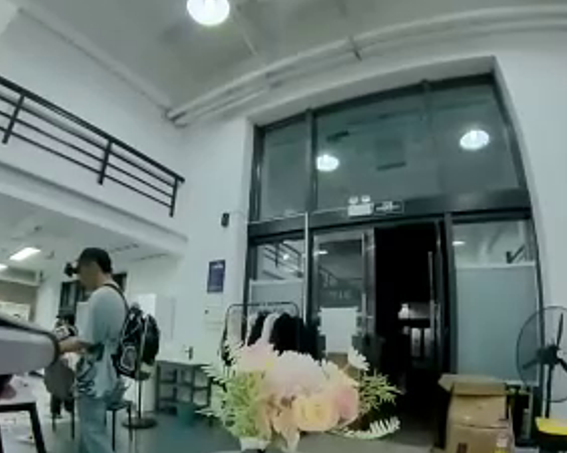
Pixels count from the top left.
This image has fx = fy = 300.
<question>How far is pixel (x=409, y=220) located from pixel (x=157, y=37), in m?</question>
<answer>That's roughly 4.00 meters.</answer>
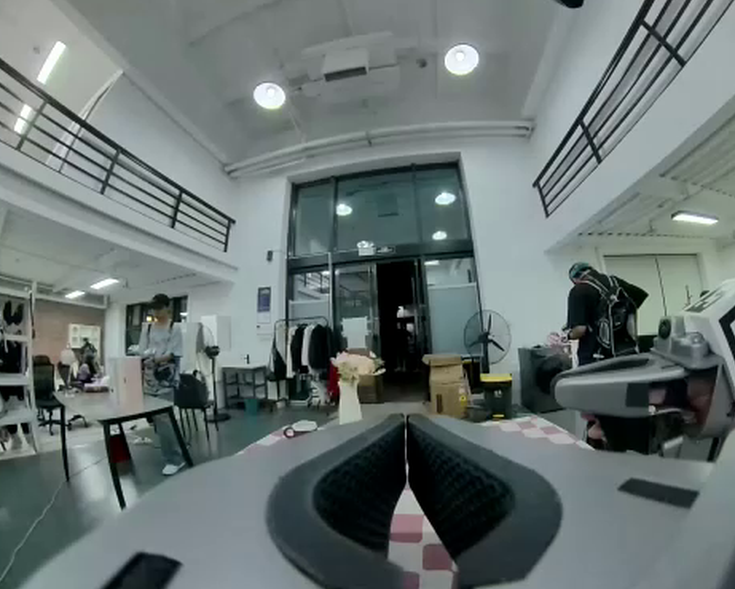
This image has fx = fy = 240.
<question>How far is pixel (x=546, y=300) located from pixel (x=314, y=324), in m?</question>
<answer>That's roughly 3.59 meters.</answer>
